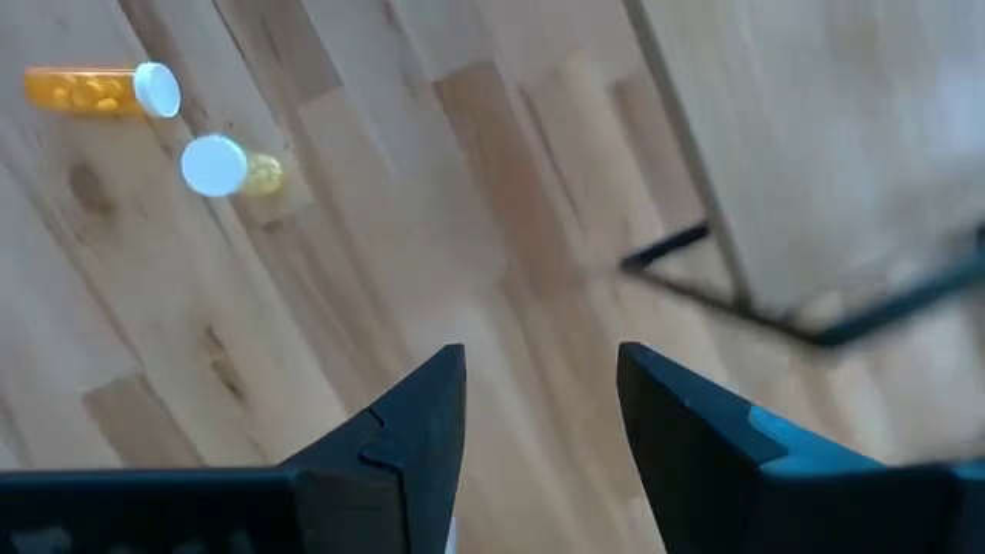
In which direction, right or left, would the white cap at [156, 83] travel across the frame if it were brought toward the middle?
right
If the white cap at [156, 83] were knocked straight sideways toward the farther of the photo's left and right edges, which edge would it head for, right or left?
right
